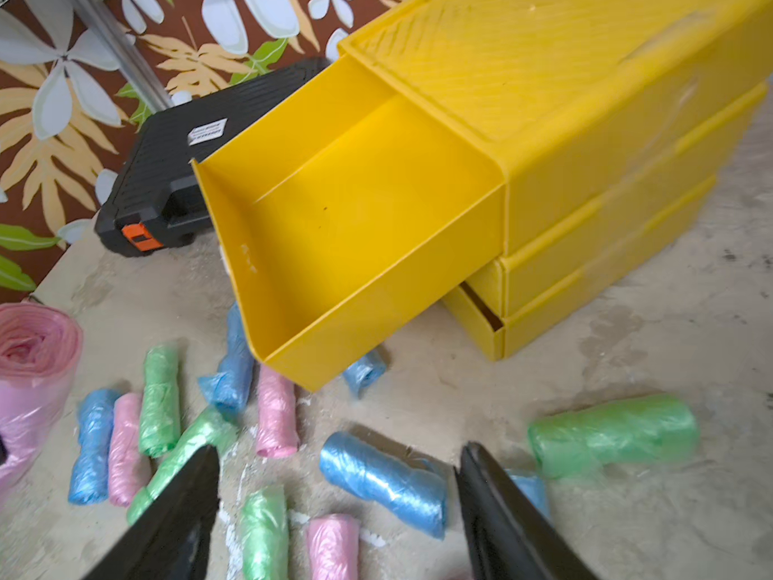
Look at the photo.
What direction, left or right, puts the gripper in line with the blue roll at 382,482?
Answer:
right
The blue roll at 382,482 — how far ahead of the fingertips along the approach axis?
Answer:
4.8 inches
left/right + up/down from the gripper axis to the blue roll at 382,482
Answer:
1.3 inches to the right and 7.4 inches down
